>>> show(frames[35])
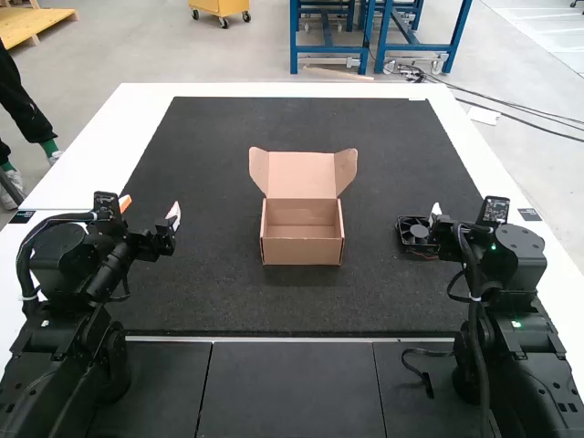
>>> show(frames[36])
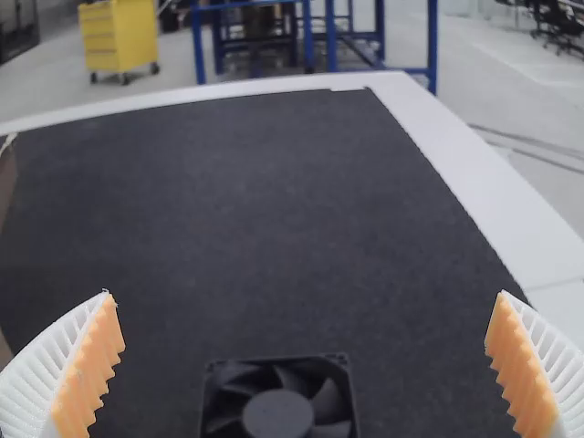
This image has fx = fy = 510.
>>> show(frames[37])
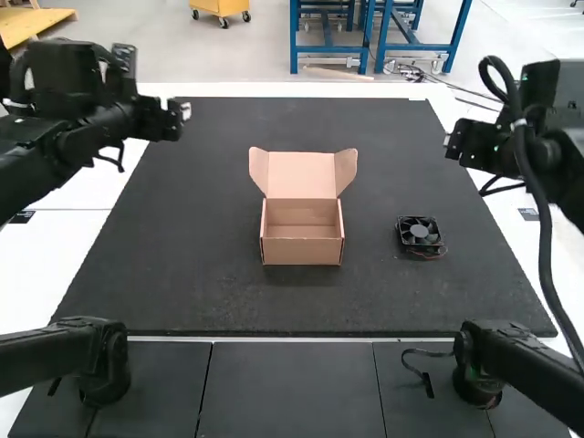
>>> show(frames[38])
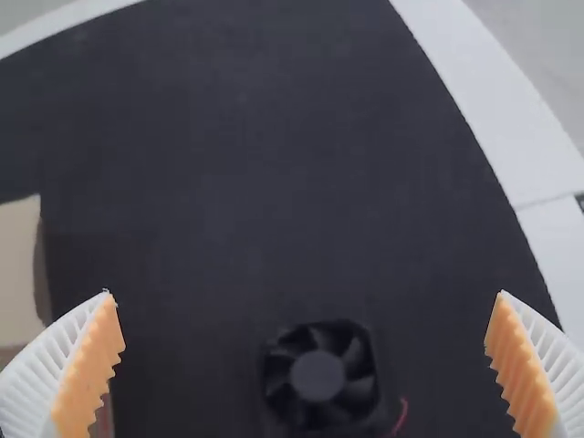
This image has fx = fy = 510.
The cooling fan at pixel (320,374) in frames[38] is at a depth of 0.37 m.
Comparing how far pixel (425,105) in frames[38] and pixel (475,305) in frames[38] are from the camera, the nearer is pixel (475,305) in frames[38].
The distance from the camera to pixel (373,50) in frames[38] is 0.63 m.
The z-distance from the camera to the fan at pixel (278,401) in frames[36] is 0.29 m.
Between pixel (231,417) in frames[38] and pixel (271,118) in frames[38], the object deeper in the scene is pixel (271,118) in frames[38].
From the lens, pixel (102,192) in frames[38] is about 0.55 m away.
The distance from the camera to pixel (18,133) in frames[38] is 0.66 m.
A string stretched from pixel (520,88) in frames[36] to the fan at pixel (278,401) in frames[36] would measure 3.52 m.
